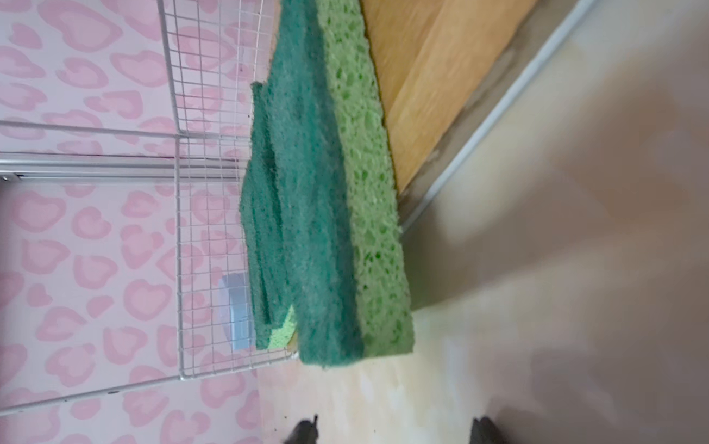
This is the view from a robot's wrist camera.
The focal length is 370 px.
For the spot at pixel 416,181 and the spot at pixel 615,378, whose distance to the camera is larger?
the spot at pixel 416,181
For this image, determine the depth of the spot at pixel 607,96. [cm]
about 6.1 cm
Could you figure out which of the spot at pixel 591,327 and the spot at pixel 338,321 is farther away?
the spot at pixel 338,321
